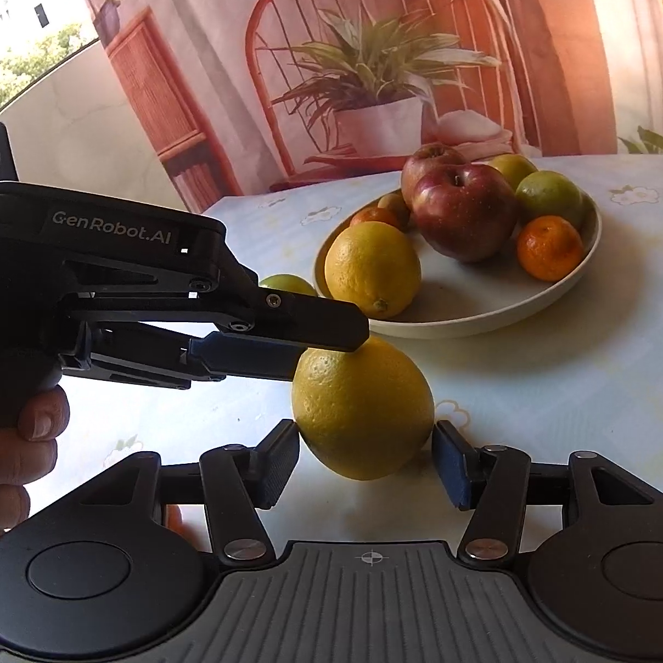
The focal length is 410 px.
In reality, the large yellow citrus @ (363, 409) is 46 mm wide.
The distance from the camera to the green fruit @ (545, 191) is 225 mm.
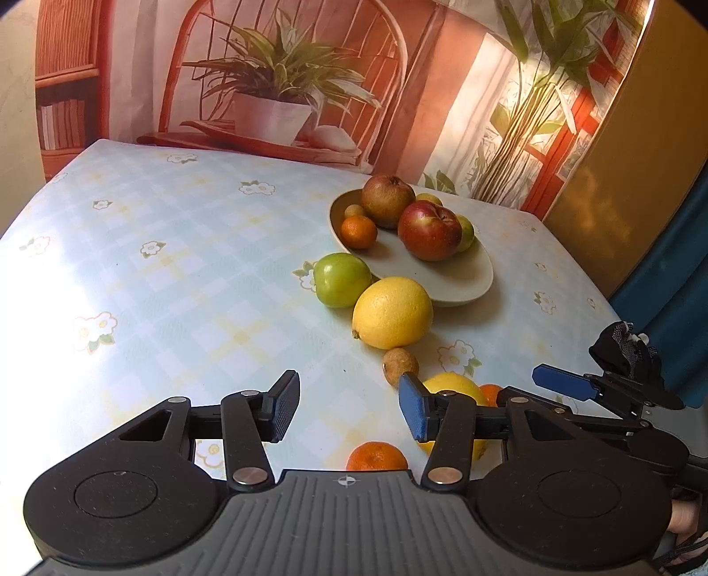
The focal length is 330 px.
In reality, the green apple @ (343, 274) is 45 mm wide.
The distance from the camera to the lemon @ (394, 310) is 234 mm.
